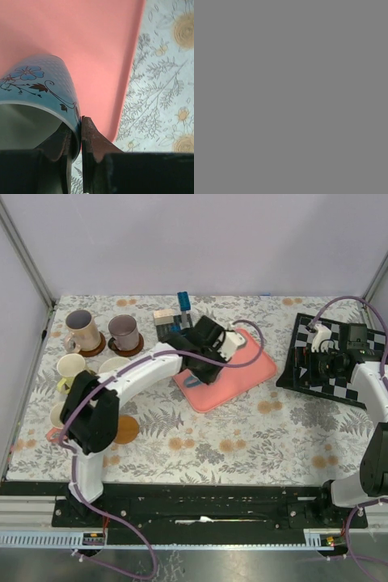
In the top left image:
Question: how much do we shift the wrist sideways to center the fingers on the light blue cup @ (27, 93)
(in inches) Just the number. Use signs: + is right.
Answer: -1.2

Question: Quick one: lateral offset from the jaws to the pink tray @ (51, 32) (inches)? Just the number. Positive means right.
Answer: -1.5

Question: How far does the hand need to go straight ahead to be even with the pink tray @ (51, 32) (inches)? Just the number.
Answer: 5.1

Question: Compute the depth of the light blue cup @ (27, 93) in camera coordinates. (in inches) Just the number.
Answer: 4.1

